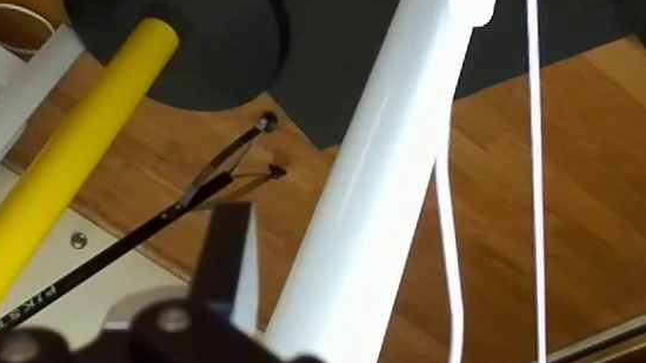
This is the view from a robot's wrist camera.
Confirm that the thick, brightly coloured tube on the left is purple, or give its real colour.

Yellow

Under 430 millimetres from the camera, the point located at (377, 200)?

Yes.

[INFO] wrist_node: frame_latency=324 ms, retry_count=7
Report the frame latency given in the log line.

324 ms

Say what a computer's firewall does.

Filters network traffic

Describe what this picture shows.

A yellow tube, a black pronged reaching tool, a thick white pole and white cords are seen over a brown wooden surface with dark flat pieces, with part of a dark gripper at the bottom edge.

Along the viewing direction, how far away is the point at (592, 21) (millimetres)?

1106 millimetres.

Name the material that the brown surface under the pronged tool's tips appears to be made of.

Wood

